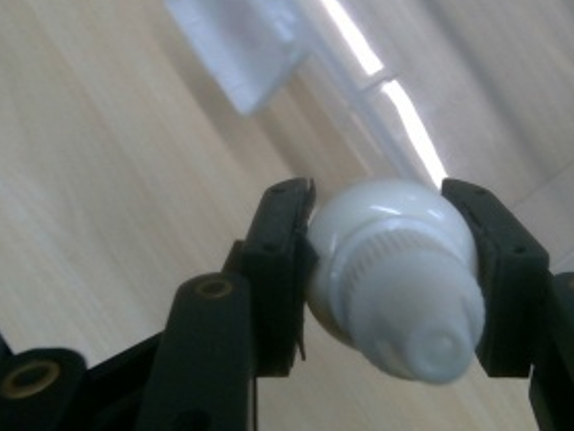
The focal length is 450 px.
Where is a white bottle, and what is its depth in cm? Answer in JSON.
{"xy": [395, 293], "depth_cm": 6.8}
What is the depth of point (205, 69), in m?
0.256
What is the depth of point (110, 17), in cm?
25.4
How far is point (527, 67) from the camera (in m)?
0.267
